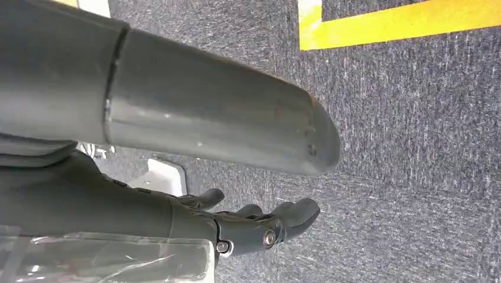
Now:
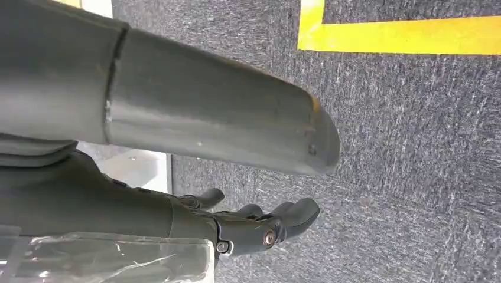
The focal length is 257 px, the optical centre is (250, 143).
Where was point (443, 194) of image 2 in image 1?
[478, 178]
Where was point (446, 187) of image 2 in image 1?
[480, 170]
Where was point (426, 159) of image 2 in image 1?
[452, 143]
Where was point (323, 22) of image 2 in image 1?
[323, 19]
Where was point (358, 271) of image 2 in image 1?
[395, 273]
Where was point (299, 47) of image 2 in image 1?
[301, 48]
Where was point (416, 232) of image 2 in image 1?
[453, 223]
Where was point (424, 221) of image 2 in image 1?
[460, 210]
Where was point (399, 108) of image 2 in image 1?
[415, 94]
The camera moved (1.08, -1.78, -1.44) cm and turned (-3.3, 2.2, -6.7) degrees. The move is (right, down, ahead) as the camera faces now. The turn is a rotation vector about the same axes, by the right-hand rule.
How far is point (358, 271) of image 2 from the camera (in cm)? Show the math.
Match in image 1: (395, 273)
Lens distortion: small
With the camera's turn undone = (395, 273) rotated by (3.3, -2.2, 6.7) degrees = (364, 267)
Parallax in x = 364 - 358 = 6 px, too small to triangulate
Estimated depth ~ 69.5 cm
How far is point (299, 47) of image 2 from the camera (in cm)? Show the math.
Match in image 1: (301, 48)
Lens distortion: small
With the camera's turn undone = (301, 48) rotated by (3.3, -2.2, 6.7) degrees = (304, 38)
Parallax in y = 38 - 47 = -9 px, too small to triangulate
Estimated depth ~ 65.9 cm
